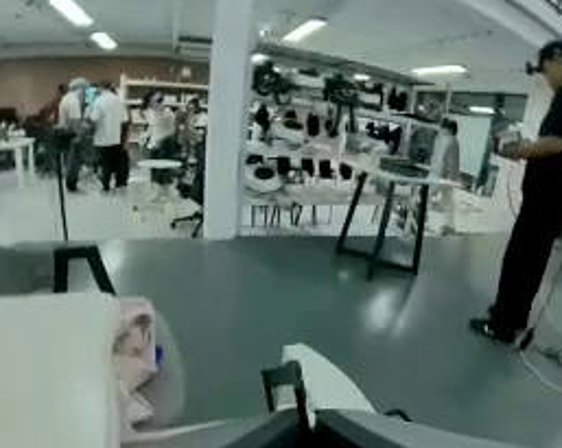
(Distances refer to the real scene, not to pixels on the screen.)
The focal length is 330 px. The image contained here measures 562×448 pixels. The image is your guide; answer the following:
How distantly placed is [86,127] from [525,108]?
23.182ft

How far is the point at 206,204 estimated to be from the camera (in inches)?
99.69

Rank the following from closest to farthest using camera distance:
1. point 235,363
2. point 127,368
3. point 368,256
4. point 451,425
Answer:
point 127,368
point 451,425
point 235,363
point 368,256

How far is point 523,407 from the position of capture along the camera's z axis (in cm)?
111.9

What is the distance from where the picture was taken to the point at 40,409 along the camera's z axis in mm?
211

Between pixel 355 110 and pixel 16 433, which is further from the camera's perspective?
pixel 355 110

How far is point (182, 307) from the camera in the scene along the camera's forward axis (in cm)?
171.0

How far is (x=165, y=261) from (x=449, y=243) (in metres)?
2.768

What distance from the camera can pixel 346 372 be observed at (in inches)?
52.44

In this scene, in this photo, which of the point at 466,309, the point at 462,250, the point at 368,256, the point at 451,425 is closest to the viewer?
the point at 451,425

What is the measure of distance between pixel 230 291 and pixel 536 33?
4244 millimetres

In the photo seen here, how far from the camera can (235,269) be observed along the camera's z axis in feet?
7.160

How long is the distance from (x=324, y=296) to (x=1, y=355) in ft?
5.967

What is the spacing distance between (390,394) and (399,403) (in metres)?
0.055

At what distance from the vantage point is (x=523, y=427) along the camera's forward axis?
102.0cm

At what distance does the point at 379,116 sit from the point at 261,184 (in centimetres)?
121.6

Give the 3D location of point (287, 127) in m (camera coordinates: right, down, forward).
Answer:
(0.051, -0.809, 2.719)

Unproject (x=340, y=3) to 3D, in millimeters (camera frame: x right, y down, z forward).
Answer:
(696, -2757, 3674)

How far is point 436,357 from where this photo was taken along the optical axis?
1.461 metres

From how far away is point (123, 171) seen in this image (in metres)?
4.590

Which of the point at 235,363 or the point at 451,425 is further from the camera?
the point at 235,363

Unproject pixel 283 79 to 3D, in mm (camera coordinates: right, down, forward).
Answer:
(10, -1168, 2565)

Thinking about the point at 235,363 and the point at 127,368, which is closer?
the point at 127,368
